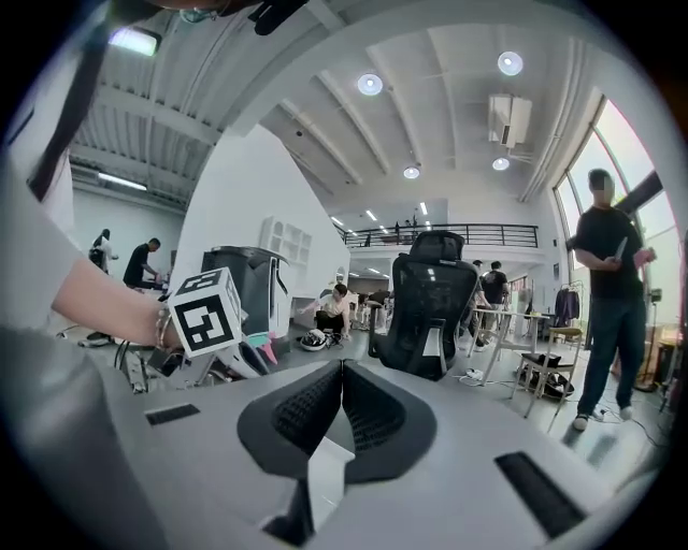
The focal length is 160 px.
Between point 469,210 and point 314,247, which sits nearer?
point 314,247

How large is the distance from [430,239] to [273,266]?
1269 millimetres

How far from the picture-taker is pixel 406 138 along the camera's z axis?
13.382 ft

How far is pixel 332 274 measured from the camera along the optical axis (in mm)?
4129

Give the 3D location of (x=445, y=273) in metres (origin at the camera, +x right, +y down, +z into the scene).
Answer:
(0.521, -0.026, 0.760)

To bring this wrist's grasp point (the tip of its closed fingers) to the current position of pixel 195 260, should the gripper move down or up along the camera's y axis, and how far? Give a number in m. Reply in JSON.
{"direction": "up", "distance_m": 0.213}

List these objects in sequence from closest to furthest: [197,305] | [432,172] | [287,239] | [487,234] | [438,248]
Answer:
[197,305]
[438,248]
[287,239]
[487,234]
[432,172]

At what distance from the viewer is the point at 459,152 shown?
3.820 meters

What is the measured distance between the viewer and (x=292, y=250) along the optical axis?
2.905 meters

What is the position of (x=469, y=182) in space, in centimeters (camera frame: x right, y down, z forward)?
(442.5, -344.1, 441.5)

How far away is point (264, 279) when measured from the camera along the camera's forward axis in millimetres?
1332

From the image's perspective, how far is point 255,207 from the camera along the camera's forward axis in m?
2.043

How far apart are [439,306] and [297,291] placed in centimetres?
266.2

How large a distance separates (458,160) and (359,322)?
6314mm

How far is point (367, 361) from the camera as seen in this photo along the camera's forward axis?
5.788 ft

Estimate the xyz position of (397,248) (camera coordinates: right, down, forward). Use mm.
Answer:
(1842, -1051, 5506)

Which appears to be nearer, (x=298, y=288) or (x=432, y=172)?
(x=298, y=288)

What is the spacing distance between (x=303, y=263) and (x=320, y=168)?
15.050 ft

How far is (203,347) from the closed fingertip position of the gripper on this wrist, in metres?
0.140

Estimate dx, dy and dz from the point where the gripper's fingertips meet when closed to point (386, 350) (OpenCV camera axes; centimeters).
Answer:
(24.4, 36.1, 75.8)

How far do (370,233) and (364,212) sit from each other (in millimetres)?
935

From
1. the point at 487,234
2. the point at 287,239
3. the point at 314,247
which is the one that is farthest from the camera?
the point at 487,234

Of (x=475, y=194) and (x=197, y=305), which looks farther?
(x=475, y=194)

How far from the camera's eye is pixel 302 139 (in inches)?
166.26

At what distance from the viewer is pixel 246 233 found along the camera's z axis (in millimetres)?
1947

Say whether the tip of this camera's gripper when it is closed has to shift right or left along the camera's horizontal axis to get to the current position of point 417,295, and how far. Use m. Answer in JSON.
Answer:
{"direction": "right", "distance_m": 0.392}

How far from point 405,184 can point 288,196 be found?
478.6 centimetres
